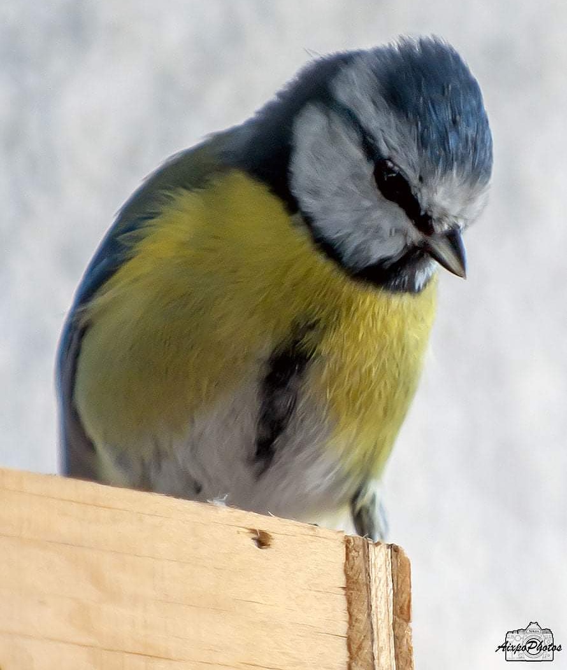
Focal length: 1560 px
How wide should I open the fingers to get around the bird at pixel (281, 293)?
4.5 cm
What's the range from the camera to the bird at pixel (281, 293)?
20.0 cm
